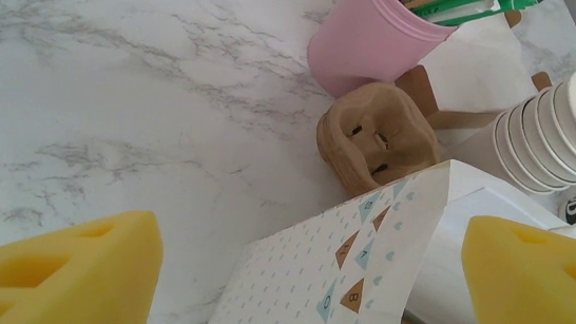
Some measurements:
The left/right displacement of the brown pulp holder at [379, 135] relative to the tool tip is 6.7 centimeters to the right.
The forward offset of the brown pulp holder at [379, 135] from the gripper's fingertips along the approach axis is 29.4 centimeters.
